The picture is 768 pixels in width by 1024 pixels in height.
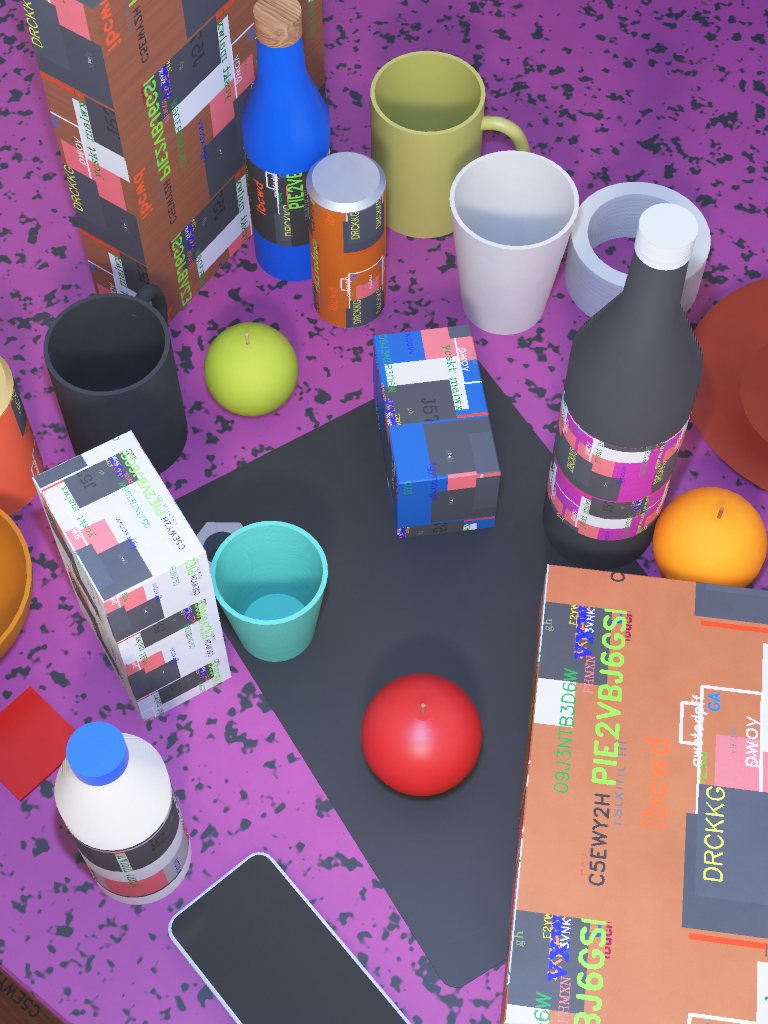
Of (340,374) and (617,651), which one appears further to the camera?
(340,374)

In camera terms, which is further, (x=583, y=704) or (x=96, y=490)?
(x=583, y=704)

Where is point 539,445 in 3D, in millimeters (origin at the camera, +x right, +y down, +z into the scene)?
(108, -46, 1090)

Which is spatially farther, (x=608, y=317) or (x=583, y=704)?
(x=583, y=704)

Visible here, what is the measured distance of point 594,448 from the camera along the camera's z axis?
3.031 feet

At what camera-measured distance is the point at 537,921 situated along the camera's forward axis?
0.871 m

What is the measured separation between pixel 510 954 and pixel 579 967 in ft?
0.125

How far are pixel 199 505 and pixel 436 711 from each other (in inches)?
9.68

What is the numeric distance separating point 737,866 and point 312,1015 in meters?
0.254

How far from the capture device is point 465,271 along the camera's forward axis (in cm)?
109.2

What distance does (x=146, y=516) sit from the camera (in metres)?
0.870

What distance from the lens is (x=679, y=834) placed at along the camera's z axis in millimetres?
896

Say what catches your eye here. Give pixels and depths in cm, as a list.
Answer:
- box [136,573]: 85.2 cm

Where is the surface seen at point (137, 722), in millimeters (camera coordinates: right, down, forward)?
(-155, 132, 989)

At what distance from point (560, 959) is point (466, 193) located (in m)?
0.518

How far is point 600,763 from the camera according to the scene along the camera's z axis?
918 millimetres

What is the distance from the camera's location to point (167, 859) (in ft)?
2.924

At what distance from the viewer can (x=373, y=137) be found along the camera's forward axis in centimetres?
113.1
